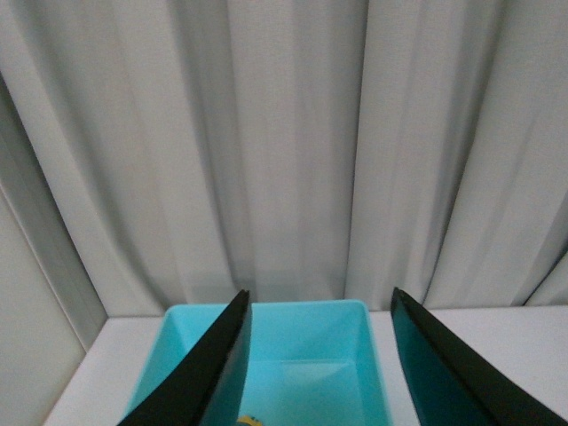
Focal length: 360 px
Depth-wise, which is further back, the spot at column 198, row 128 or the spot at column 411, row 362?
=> The spot at column 198, row 128
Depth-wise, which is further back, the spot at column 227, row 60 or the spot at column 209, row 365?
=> The spot at column 227, row 60
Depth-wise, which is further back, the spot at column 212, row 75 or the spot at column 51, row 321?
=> The spot at column 51, row 321
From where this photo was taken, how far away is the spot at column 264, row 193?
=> Around 39.9 centimetres
